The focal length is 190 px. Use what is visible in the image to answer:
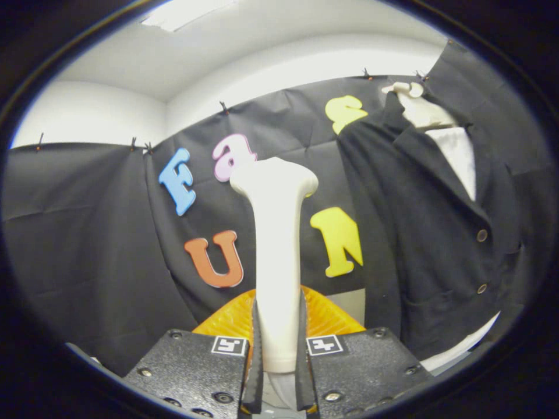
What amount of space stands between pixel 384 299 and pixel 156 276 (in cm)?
93.7

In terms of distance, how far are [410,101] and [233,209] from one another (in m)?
0.77

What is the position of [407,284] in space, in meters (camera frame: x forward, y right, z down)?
(0.218, 0.201, 0.135)

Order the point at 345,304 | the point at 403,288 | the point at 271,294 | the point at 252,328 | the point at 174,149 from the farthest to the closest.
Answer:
the point at 174,149 → the point at 345,304 → the point at 403,288 → the point at 271,294 → the point at 252,328

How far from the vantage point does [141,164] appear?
2.696 feet

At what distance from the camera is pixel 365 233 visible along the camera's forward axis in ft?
0.92

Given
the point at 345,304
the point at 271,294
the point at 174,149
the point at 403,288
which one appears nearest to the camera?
the point at 271,294

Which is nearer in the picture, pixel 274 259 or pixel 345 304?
pixel 274 259

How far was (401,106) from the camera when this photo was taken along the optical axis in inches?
10.16

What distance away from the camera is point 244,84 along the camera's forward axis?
2.709 feet

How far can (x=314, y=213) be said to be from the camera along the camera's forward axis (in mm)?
729

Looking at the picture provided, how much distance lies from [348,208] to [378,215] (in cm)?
45.3

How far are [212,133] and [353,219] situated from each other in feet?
2.58

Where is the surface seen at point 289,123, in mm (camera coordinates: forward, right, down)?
(757, 42, -440)

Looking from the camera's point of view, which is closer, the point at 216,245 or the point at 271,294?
the point at 271,294

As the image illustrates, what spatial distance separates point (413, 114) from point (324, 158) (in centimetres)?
47.9

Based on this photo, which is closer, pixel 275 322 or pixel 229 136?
pixel 275 322

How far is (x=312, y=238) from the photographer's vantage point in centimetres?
73.0

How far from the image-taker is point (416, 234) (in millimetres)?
224

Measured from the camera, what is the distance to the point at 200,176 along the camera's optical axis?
814 mm

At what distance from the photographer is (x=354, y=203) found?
0.30 metres

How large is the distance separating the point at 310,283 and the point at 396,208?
60.6 cm

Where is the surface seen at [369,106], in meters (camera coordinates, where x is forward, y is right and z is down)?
(0.694, 0.433, -0.576)
